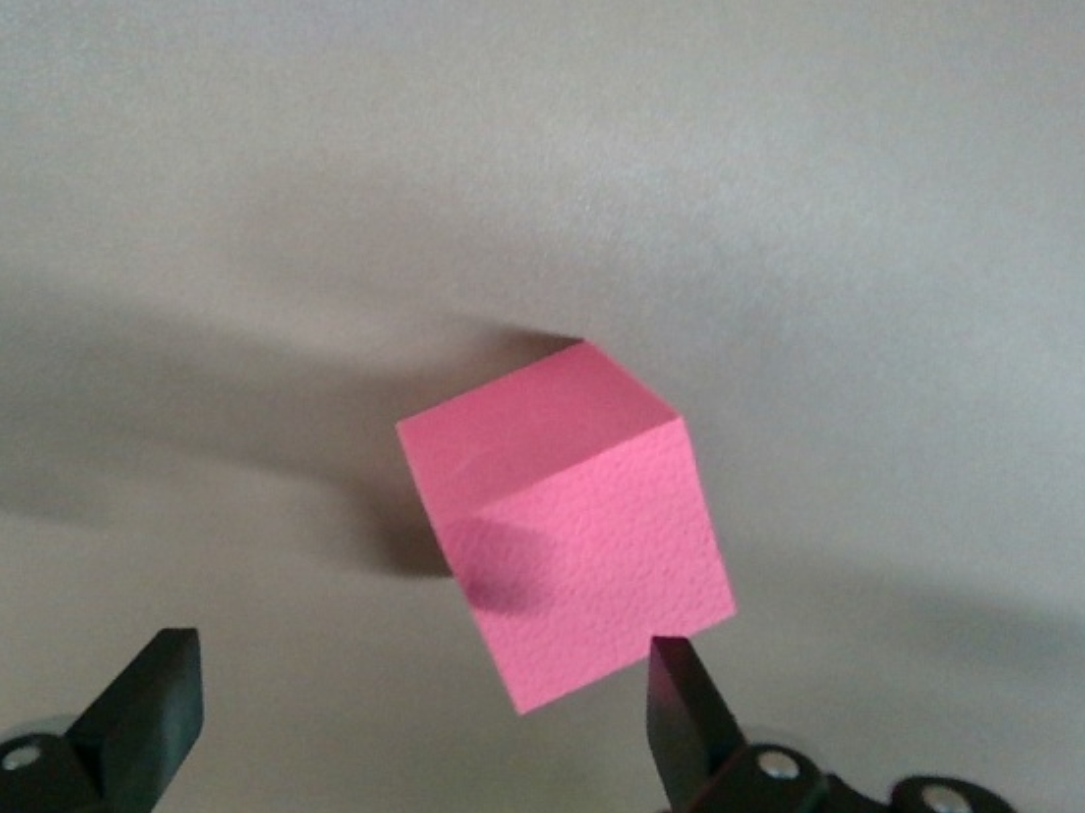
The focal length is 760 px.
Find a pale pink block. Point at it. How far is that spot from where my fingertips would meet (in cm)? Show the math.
Where the fingertips would meet: at (426, 673), depth ≈ 16.4 cm
Pale pink block: at (557, 480), depth ≈ 16.8 cm
Ahead = object depth - fingertip depth = 16.8 - 16.4 = 0.4 cm
Right of the fingertips ≈ 2.9 cm
Down from the fingertips ≈ -4.1 cm
Total distance = √(ahead² + right² + down²) = √(0.4² + 2.9² + (-4.1)²) = 5.0 cm
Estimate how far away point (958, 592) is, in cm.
28.9
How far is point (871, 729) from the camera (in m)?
0.306
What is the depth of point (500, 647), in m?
0.180
